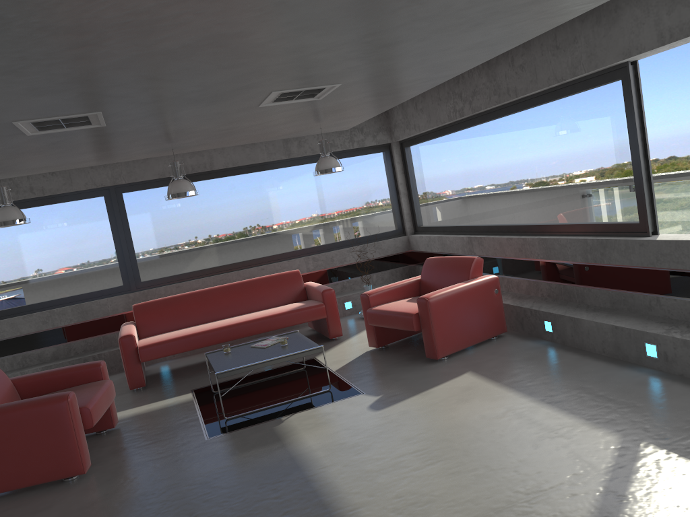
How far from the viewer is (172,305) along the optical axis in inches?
301

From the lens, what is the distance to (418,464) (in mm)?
3833

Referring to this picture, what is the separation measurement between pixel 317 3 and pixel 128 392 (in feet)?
18.0

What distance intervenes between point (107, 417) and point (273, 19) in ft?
13.7

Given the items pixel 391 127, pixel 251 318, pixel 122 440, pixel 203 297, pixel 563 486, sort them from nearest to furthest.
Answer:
pixel 563 486, pixel 122 440, pixel 251 318, pixel 203 297, pixel 391 127

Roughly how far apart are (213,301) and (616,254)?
4838 millimetres

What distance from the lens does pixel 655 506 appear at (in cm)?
295

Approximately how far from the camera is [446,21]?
3378mm

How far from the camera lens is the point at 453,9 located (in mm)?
3168

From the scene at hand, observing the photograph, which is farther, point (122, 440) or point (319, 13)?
point (122, 440)

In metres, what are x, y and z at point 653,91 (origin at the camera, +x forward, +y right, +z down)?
(18.74, 9.67, -5.25)

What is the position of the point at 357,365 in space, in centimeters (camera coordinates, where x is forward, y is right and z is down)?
(627, 13, 113)

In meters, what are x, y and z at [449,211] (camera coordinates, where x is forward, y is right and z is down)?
(8.53, 1.49, -0.67)

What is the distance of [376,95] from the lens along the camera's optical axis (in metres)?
5.58

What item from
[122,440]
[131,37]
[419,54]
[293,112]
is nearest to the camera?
[131,37]

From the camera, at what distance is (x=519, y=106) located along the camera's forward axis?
6.48 metres

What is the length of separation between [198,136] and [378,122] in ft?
12.5

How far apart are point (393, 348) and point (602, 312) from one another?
88.1 inches

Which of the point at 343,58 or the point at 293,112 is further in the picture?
the point at 293,112

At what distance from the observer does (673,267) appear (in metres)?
4.84

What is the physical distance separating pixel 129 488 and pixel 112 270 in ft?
15.2

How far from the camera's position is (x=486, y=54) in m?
4.58
